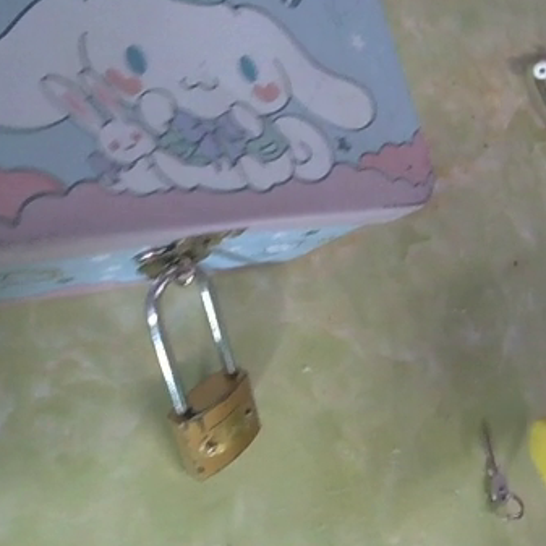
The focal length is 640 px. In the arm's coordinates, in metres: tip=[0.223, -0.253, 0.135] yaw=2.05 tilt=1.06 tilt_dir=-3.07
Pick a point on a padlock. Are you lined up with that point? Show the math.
Padlock: at (214, 418)
Going straight down, the gripper lands at: (39, 478)
Gap right in the image ≈ 0.045 m
Gap up in the image ≈ 0.019 m
Image right, in the arm's axes = (cos(yaw), sin(yaw)) = (cos(2.05), sin(2.05)) = (-0.461, 0.887)
Image up, in the arm's axes = (-sin(yaw), cos(yaw)) = (-0.887, -0.461)
Move = gap right · image right + gap up · image up = 0.045 · (-0.461, 0.887) + 0.019 · (-0.887, -0.461) = (-0.038, 0.031) m
Target = tip + move = (0.223, -0.253) + (-0.038, 0.031) = (0.185, -0.222) m
Length of the move = √((-0.038)² + 0.031²) = 0.049 m
Lined up (within 0.02 m)? 0.049 ≥ 0.02, so no
